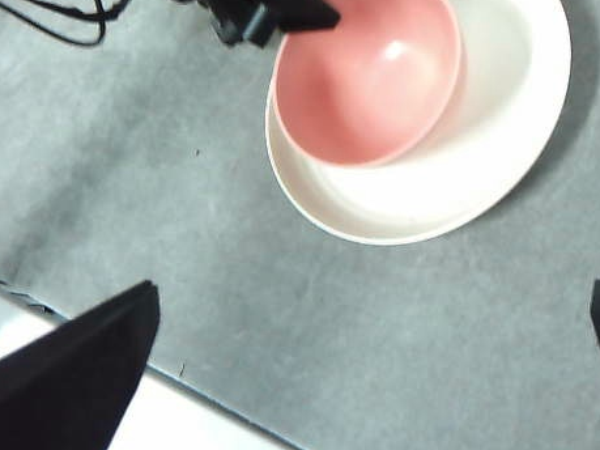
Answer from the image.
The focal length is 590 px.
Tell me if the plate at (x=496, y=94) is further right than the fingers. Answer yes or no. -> yes
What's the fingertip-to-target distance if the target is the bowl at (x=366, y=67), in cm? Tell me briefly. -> The bowl at (x=366, y=67) sits 28.2 centimeters from the gripper's fingertips.
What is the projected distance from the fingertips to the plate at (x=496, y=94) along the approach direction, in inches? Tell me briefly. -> The gripper's remaining advance to be level with the plate at (x=496, y=94) is 9.2 inches.
